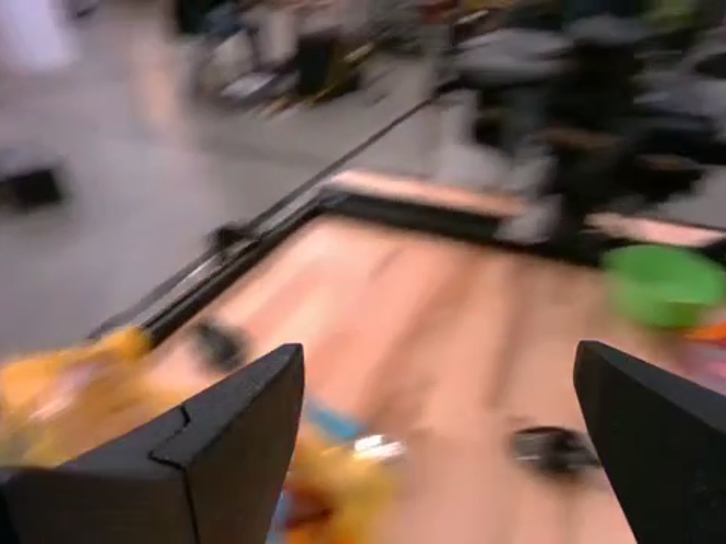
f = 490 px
Q: i need the depth for the spot at pixel <487, 389>
(A) 20.4 cm
(B) 44.0 cm
(C) 94.9 cm
A: (B)
Q: Checking: how far is the spot at pixel <412, 77> from my camera right now?
(A) 817.6 cm
(B) 555.2 cm
A: (B)
Q: Which one is more in the foreground, the spot at pixel <23, 94> or the spot at pixel <481, 322>?
(A) the spot at pixel <481, 322>
(B) the spot at pixel <23, 94>
A: (A)
Q: What's the straight distance from the spot at pixel <412, 77> over to the spot at pixel <23, 94>?
(A) 113.3 cm
(B) 375.8 cm
(C) 684.5 cm
(D) 206.3 cm
A: (B)
Q: Depth to the spot at pixel <32, 266>, please.
(A) 123.7 cm
(B) 424.7 cm
(C) 786.8 cm
(D) 229.2 cm
A: (D)
Q: Is it more than 80 cm from the camera to the spot at pixel <669, 238>?
(A) No
(B) Yes
A: (A)
